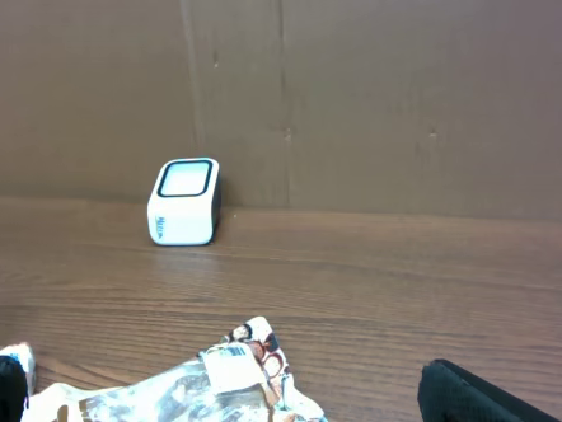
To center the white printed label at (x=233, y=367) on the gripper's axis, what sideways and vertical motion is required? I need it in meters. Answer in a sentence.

It's 0.005 m to the right and 0.153 m down.

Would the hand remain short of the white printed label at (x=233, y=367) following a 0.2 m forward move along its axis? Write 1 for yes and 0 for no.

0

